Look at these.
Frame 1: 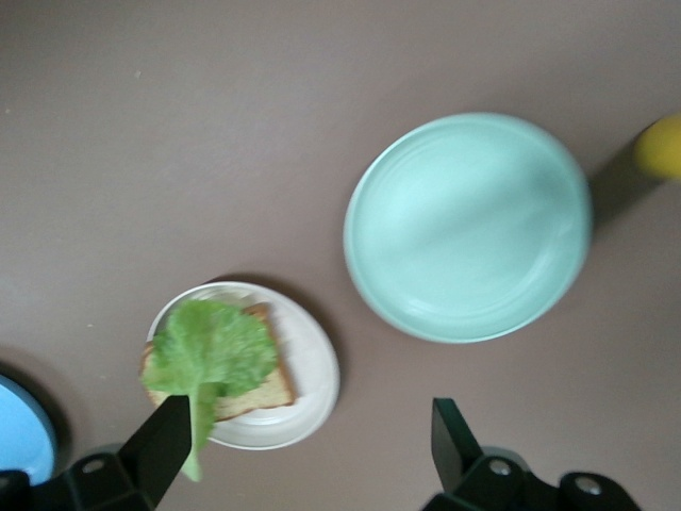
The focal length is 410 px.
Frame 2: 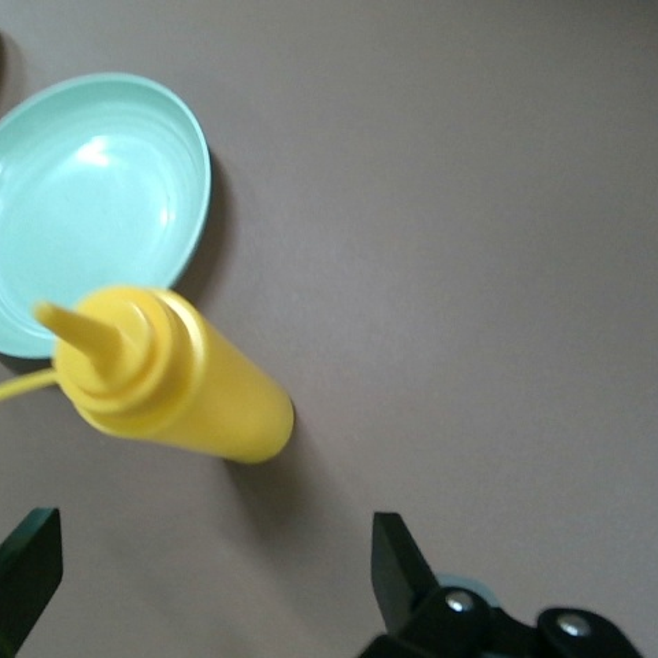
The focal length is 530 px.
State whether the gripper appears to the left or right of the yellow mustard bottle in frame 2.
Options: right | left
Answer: right
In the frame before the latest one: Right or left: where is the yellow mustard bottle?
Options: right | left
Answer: right
